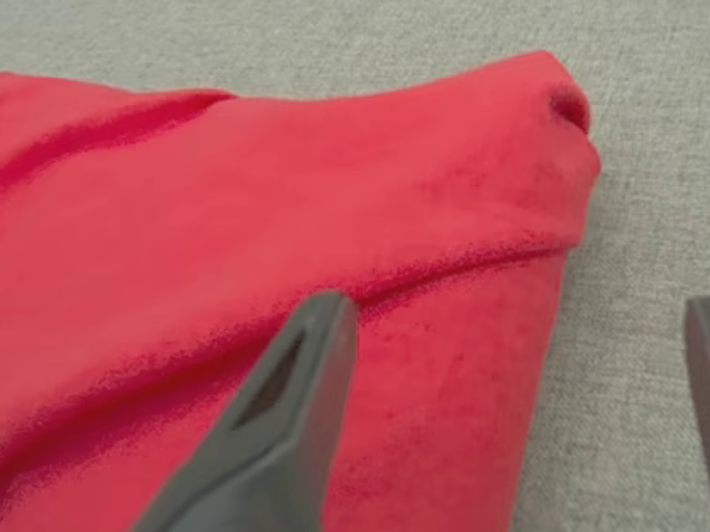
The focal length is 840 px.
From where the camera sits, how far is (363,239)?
0.510 ft

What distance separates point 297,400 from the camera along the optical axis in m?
0.089

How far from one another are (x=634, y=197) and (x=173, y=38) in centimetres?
18.7

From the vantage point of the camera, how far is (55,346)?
168 millimetres

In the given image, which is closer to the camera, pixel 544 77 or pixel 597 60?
pixel 544 77

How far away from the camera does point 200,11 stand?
317 millimetres

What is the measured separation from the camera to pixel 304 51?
0.896 ft

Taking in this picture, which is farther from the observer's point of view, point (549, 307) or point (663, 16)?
point (663, 16)

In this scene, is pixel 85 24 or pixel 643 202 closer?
pixel 643 202

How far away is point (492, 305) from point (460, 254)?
0.035 feet

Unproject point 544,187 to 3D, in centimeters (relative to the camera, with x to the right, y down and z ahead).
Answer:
(3.7, -1.5, 16.0)

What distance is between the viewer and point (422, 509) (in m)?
0.130

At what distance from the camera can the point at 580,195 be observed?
0.165 meters

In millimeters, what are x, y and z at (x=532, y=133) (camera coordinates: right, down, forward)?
(35, -26, 164)

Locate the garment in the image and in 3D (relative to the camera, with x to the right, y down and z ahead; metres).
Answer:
(117, 322), at (-0.044, 0.011, 0.167)

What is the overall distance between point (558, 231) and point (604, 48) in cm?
9.6

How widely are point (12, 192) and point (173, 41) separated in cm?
11.0

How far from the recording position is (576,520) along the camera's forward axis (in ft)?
0.469
